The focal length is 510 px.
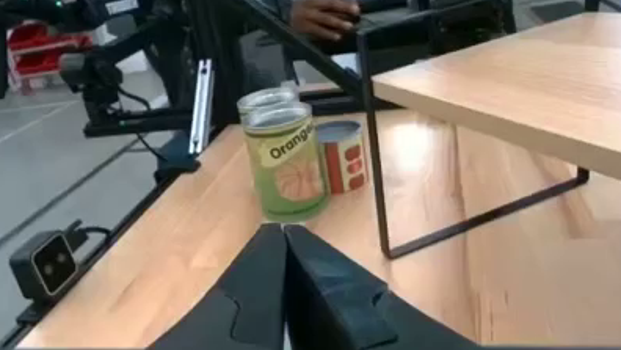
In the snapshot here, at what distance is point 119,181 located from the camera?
2816mm

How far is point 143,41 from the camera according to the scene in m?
0.77

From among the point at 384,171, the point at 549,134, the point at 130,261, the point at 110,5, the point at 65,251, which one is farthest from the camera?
the point at 110,5

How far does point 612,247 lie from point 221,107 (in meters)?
0.55

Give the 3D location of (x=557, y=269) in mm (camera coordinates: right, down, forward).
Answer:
(167, 64, 377)

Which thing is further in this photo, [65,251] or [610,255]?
[65,251]

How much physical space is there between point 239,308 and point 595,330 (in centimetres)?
31.5

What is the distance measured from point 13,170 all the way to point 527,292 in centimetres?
372.8

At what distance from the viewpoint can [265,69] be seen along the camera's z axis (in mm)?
827

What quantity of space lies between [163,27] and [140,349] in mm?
553

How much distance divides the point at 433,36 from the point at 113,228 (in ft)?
1.54

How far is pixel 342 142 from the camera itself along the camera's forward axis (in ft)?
1.67

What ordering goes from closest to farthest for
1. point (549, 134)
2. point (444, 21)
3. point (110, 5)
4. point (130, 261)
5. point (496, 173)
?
point (549, 134) → point (130, 261) → point (496, 173) → point (444, 21) → point (110, 5)

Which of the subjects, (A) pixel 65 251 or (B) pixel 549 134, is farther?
(A) pixel 65 251

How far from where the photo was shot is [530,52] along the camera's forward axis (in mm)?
343

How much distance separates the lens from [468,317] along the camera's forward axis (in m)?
0.34

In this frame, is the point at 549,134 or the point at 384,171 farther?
the point at 384,171

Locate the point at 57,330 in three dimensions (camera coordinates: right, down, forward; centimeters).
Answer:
(-20.2, 12.4, 38.5)

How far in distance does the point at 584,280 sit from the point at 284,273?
13.25 inches

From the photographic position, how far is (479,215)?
17.76 inches

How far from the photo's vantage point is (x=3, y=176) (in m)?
3.23

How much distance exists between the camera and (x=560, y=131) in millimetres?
229

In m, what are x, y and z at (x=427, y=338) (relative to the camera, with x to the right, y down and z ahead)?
(0.013, 0.019, 0.064)
